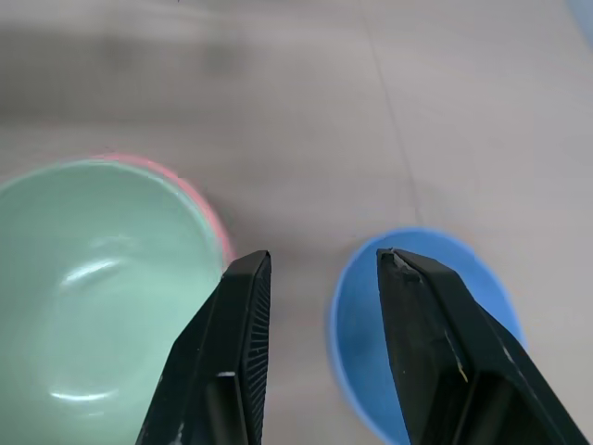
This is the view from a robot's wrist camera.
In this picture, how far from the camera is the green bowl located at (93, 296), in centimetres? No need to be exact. 19 centimetres
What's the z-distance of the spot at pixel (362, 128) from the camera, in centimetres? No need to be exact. 32 centimetres
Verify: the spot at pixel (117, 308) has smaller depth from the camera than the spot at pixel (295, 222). yes
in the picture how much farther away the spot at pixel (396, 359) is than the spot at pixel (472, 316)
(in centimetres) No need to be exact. 2 centimetres
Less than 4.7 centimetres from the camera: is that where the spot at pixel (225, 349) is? no
